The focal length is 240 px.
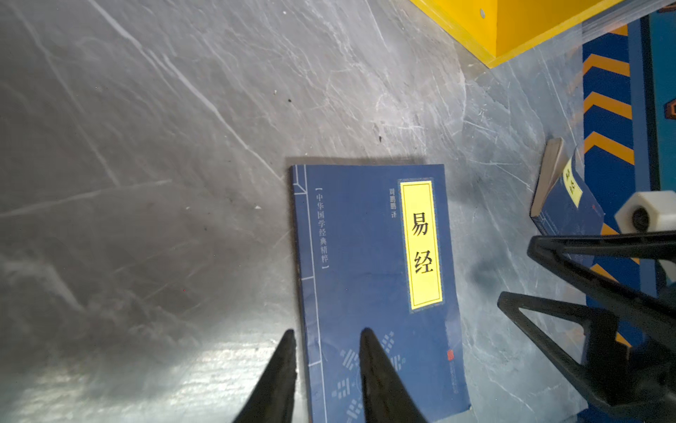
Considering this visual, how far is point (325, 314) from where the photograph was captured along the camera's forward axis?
0.500 feet

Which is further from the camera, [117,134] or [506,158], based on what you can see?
[506,158]

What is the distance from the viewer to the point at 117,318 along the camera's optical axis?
0.359ft

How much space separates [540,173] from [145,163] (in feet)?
1.471

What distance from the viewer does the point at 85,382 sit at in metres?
0.103

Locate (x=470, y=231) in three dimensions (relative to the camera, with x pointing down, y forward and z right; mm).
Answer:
(24, 248, 149)

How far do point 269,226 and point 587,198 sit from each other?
1.697 ft

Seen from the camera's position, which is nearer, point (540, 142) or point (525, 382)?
point (525, 382)

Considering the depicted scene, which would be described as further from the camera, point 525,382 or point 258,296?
point 525,382

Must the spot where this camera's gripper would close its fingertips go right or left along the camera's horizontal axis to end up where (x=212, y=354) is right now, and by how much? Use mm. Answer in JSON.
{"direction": "left", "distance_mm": 62}

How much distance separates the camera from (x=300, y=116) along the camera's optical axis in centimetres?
16.0

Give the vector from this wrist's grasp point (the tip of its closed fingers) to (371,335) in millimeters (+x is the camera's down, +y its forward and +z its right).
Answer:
(-6, -5, 17)

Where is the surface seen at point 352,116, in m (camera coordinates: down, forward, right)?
(-0.065, 0.181, 0.018)

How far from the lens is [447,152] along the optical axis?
9.27 inches

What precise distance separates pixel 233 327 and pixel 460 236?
0.714ft

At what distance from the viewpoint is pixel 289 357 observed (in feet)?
0.251

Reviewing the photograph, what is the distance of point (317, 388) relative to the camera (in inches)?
5.79

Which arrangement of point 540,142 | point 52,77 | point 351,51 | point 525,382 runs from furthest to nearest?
point 540,142
point 525,382
point 351,51
point 52,77

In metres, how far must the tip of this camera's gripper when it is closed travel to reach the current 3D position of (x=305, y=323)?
0.056

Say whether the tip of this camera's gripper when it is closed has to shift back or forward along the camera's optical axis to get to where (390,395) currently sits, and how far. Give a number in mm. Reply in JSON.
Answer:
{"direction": "back", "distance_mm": 30}

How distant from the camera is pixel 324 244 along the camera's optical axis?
0.154 m

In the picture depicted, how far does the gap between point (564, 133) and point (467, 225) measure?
1.034 ft

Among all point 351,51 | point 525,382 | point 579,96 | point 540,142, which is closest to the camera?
point 351,51

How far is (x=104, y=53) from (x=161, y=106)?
0.030m

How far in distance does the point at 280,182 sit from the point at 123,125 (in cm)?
8.0

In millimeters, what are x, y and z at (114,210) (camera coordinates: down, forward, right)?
(1, 111, -100)

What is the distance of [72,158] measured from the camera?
10.5 centimetres
